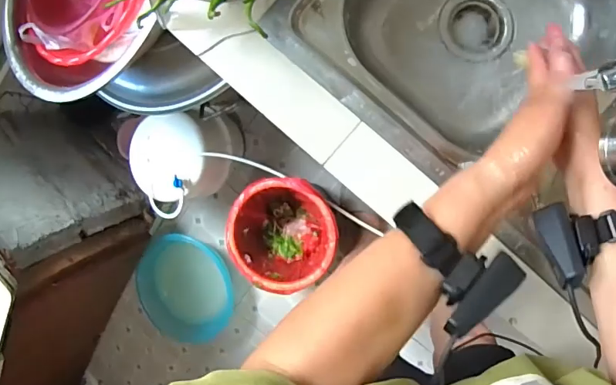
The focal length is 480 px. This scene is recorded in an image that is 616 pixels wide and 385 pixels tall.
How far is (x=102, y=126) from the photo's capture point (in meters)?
1.395

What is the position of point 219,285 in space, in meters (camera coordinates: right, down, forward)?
(-0.257, 0.254, 1.313)

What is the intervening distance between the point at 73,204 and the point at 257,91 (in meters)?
0.725

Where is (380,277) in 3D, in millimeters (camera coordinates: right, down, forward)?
(50, 59, 325)

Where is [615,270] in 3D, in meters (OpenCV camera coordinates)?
(0.240, 0.061, 0.312)

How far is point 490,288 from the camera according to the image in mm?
317

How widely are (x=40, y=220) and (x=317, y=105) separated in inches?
28.47

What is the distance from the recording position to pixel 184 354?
1.560 meters

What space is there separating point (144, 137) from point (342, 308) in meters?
0.884

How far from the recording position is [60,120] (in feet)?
4.026

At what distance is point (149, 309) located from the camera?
146.8cm

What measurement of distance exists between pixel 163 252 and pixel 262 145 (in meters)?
0.417

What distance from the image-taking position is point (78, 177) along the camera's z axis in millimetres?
1129

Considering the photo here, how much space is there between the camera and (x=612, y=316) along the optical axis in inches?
12.22

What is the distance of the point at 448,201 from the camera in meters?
0.343

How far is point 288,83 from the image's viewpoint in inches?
19.87
